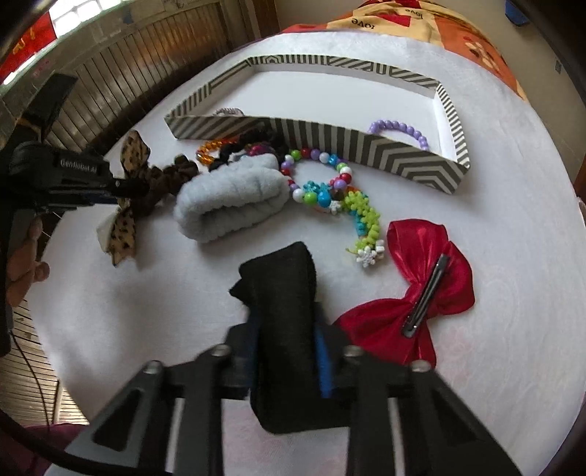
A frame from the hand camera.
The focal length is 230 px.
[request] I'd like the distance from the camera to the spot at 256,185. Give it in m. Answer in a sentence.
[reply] From where the picture was taken, the spot at 256,185 is about 0.143 m away.
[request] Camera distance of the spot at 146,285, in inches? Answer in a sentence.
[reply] The distance between the lens and the spot at 146,285 is 6.2 in.
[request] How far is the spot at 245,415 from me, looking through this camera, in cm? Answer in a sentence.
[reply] Looking through the camera, the spot at 245,415 is about 11.0 cm away.
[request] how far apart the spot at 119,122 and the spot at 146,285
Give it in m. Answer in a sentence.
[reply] A string stretched from the spot at 119,122 to the spot at 146,285 would measure 0.450 m.
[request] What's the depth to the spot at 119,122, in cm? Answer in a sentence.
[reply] Along the camera's viewing axis, the spot at 119,122 is 34.5 cm out.
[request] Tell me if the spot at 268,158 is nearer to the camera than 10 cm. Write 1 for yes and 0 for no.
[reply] 0
